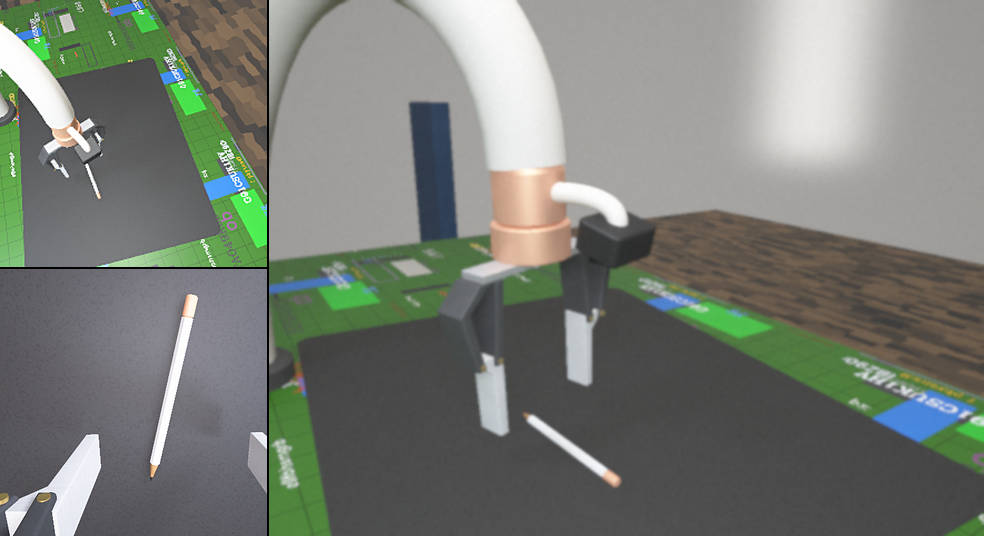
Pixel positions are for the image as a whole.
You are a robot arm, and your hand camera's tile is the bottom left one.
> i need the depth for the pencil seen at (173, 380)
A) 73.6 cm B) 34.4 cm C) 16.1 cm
C)
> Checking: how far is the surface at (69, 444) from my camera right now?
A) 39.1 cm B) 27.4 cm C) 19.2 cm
C)
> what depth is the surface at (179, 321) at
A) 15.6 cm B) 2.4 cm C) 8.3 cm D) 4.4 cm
A)
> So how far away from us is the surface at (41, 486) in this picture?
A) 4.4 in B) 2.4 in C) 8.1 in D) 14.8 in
C)
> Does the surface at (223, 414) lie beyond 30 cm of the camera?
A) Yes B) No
B)
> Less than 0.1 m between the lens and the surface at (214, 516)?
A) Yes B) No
B)
